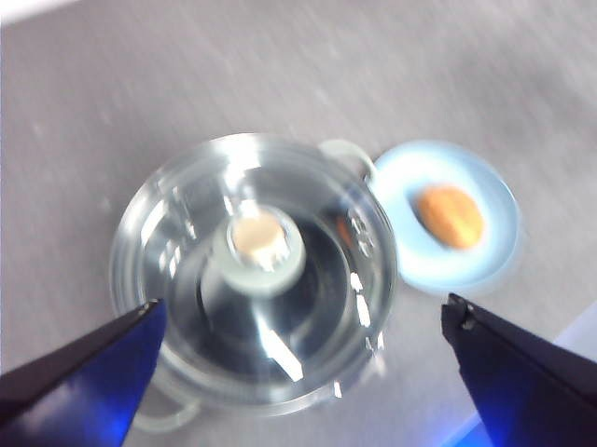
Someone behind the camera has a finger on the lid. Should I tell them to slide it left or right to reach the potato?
right
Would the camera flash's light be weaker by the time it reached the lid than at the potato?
no
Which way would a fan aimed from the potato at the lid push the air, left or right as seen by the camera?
left
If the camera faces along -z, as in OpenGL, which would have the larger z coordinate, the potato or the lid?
the lid
